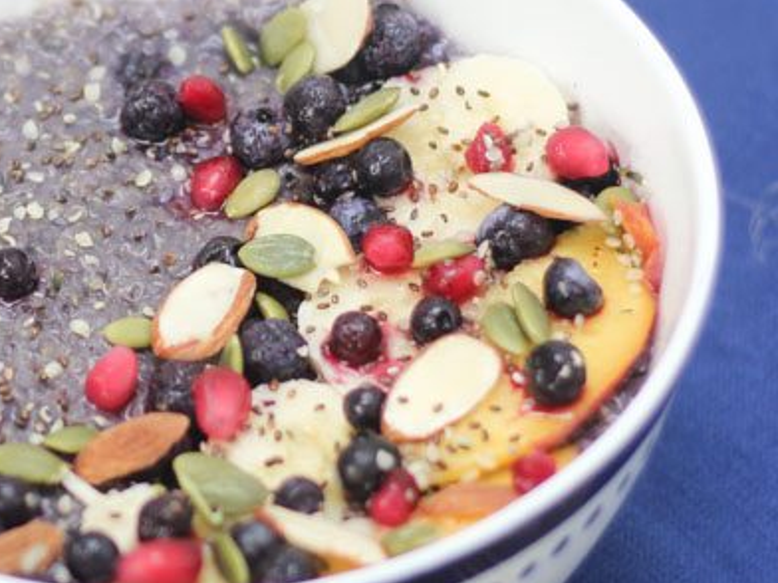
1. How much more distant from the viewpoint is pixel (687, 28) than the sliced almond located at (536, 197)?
~0.110 m.
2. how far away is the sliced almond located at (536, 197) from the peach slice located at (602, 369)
~0.030 m.
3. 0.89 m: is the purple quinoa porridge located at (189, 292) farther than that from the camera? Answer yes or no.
No.
